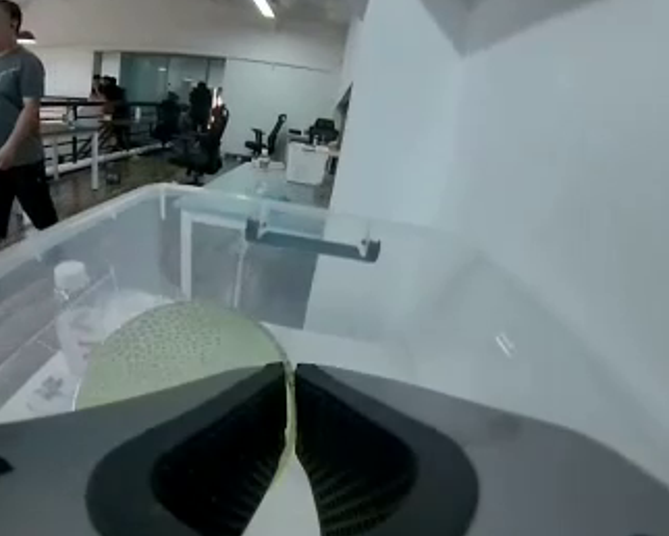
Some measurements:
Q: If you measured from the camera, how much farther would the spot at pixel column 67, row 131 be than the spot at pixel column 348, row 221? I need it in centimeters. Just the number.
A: 197.6
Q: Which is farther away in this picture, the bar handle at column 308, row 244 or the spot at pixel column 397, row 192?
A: spot at pixel column 397, row 192
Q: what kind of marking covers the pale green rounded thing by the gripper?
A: small speckles all over
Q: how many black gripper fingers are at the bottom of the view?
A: there are two black gripper fingers.
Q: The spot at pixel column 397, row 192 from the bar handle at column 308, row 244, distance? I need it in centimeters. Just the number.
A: 31.5
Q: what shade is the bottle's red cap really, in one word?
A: white
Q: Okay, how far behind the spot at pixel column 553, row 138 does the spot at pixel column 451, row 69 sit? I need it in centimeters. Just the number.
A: 23.7
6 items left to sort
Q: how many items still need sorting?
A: there are 6 items left to sort.
